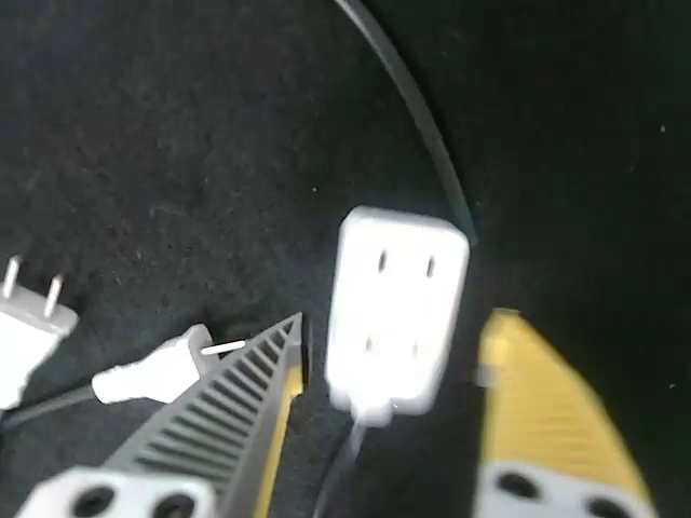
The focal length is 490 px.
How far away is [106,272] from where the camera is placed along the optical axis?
144 millimetres

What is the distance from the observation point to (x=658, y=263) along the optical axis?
0.459ft

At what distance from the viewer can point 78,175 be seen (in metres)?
0.136

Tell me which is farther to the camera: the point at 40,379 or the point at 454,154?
the point at 40,379

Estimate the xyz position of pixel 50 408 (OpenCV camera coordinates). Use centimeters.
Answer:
(-9.0, 5.0, 15.8)

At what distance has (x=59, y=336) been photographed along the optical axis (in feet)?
0.489

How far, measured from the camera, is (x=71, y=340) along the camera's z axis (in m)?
0.151

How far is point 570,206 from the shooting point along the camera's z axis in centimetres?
13.6

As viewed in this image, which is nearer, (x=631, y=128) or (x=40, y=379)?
(x=631, y=128)

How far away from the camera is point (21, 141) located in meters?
0.134

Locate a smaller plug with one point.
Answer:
(163, 368)

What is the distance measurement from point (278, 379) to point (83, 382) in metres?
0.087

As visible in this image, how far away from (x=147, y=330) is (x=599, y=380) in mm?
139

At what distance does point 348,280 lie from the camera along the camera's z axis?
13.9 centimetres

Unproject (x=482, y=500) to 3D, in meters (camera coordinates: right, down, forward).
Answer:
(0.021, 0.036, 0.071)

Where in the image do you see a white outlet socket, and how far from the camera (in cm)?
(398,308), 13.7 cm

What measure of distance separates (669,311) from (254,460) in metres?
0.128

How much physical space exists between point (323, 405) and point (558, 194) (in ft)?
0.307

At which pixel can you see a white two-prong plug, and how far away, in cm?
(27, 325), 14.3 cm

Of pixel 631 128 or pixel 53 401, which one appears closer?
pixel 631 128
